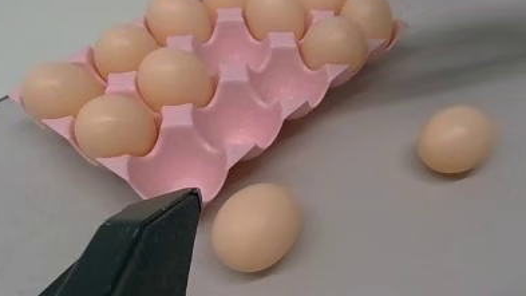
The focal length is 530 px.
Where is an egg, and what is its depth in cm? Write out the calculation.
Location: (258, 224)
Edge pixels: (222, 261), (290, 193)
Apparent span = √((290 − 222)² + (261 − 193)²) = 96 px
Actual span ≈ 4.5 cm
Depth = focal length × actual span / apparent span = 530 × 4.5 / 96 = 24.8 cm
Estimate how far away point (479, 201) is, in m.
0.29
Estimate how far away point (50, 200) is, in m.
0.28
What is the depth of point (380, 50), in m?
0.36
